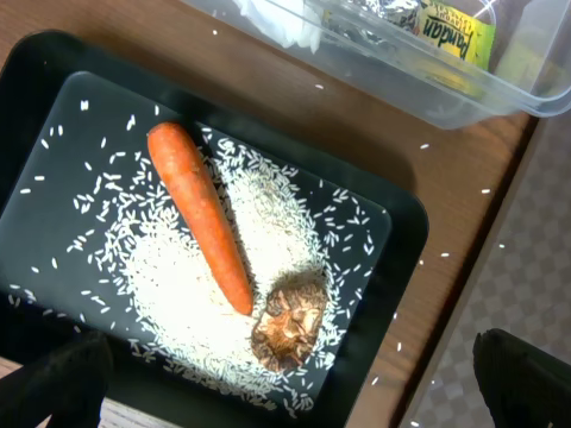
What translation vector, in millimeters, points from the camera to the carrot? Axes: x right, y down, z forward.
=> (-74, -38, 238)
